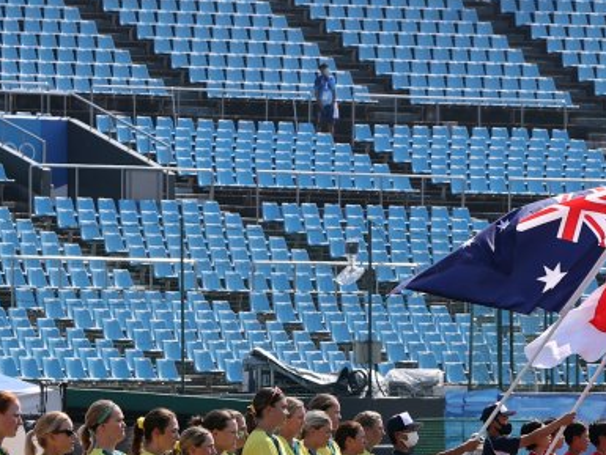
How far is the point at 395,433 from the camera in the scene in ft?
59.7

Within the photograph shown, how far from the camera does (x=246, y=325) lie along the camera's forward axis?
30533mm

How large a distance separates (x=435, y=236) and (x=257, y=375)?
355 inches

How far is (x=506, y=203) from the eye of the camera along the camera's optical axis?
4023 centimetres

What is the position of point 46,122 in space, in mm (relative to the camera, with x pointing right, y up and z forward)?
(-3870, 1592, 40167)

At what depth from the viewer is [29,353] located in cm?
2951

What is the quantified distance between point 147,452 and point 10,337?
1629cm

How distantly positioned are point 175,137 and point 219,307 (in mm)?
10809

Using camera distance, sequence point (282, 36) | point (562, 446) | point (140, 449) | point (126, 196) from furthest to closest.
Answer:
point (282, 36), point (126, 196), point (562, 446), point (140, 449)

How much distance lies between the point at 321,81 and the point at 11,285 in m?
14.2

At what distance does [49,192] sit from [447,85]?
10221 millimetres

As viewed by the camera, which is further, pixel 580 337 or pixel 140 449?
pixel 580 337

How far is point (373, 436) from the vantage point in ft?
55.6

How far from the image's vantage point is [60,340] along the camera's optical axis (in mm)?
29466

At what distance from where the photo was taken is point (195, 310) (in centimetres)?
3015

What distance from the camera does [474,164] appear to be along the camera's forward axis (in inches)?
1648

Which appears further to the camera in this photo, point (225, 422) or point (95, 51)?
point (95, 51)

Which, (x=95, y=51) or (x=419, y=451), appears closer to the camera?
(x=419, y=451)

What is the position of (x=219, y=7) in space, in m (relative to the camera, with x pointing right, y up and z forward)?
(-1.46, 3.85, 46.44)

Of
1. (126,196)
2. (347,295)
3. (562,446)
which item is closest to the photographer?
(562,446)

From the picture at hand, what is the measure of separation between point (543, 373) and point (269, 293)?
10.7ft

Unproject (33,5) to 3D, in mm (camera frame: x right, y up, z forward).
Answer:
(-4532, 3738, 44816)

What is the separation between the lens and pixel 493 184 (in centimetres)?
4057
